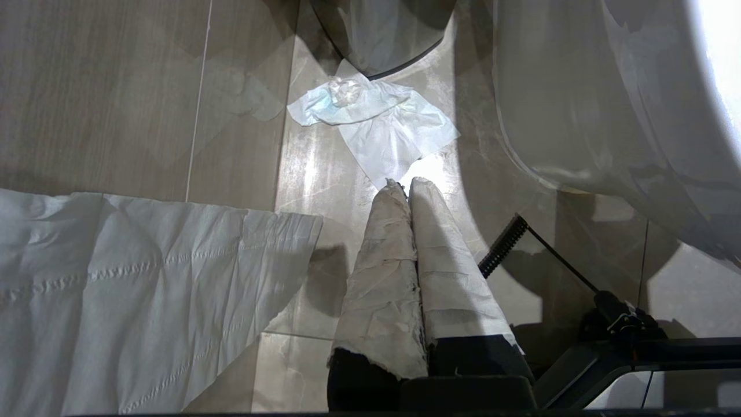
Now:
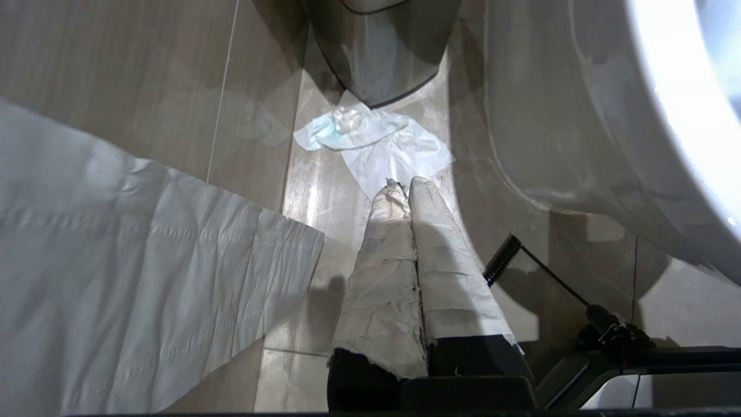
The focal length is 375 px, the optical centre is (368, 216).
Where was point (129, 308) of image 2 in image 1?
[65, 379]
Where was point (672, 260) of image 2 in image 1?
[683, 243]
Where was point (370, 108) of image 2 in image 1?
[369, 78]
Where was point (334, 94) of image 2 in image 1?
[330, 63]
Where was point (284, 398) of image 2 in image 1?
[283, 379]
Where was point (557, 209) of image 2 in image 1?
[566, 188]
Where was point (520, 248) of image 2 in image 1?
[526, 229]
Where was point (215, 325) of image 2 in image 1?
[194, 352]
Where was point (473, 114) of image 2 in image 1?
[480, 85]
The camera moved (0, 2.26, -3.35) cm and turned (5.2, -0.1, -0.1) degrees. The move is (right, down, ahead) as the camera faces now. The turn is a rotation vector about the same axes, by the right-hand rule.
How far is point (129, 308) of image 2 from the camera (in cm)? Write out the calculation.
Same point in image 1: (65, 379)
Lens distortion: small
With the camera's turn undone = (65, 379) rotated by (-5.2, 0.1, 0.1) degrees = (52, 420)
Shift in y = 420 - 308 = 112 px
Pixels from centre = 420 - 216 = 204 px
Depth = (focal length * move down - pixels from centre * move ahead) / shift = (375 * 2.26 - 204 * (-3.35)) / 112 = (847.5 - (-683.4)) / 112 = 1530.9 / 112 = 13.7 cm
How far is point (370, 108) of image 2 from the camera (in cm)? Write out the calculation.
Same point in image 1: (369, 78)
Lens distortion: small
With the camera's turn undone = (369, 78) rotated by (-5.2, 0.1, 0.1) degrees = (370, 115)
Shift in y = 115 - 108 = 7 px, too small to triangulate
Estimated depth ~ 67.7 cm
